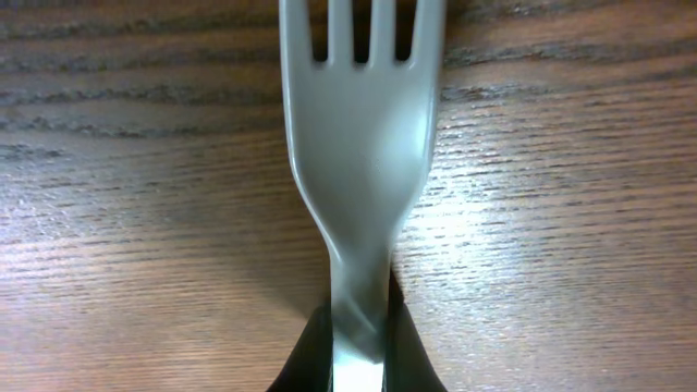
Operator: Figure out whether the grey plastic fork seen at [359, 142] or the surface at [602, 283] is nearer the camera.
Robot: The grey plastic fork seen at [359, 142].
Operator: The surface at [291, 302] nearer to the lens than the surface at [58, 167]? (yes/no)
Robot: No.
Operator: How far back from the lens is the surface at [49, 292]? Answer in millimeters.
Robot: 93 mm.
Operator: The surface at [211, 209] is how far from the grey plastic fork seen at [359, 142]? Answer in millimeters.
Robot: 38 mm.
